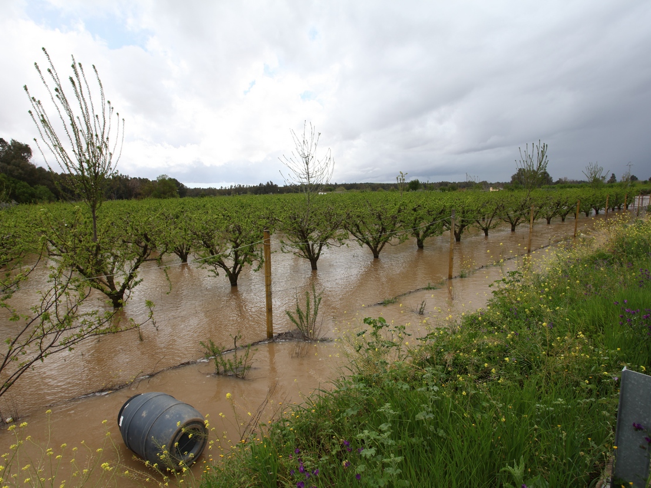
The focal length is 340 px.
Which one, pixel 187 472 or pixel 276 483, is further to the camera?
pixel 187 472

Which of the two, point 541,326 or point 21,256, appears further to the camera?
point 21,256

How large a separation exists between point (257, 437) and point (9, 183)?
3182cm

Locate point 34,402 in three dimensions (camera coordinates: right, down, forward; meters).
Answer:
(-3.64, 1.99, 4.27)

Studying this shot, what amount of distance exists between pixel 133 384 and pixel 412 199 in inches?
510

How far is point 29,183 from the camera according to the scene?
3504 cm

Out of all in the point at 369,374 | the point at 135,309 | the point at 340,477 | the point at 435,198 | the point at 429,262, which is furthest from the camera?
the point at 435,198

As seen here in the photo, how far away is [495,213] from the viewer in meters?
16.9

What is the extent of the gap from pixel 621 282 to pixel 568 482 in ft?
15.2

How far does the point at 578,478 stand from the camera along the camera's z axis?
195cm

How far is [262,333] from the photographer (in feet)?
20.1

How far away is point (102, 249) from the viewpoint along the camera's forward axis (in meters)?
6.54

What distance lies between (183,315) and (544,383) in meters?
6.51

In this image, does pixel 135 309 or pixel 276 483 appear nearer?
pixel 276 483

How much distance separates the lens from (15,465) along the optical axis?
3.16 metres

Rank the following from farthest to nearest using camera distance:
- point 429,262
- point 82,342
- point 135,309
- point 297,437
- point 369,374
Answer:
point 429,262, point 135,309, point 82,342, point 369,374, point 297,437

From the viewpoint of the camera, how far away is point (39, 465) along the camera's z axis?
2.91 metres

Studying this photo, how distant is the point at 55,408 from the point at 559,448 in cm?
517

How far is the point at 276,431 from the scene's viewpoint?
9.05ft

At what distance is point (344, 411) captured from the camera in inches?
113

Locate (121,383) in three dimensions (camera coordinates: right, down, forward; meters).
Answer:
(-2.74, 1.88, 4.58)

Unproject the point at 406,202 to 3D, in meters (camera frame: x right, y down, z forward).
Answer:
(3.16, -1.63, 13.23)

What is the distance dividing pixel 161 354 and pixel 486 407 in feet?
15.6
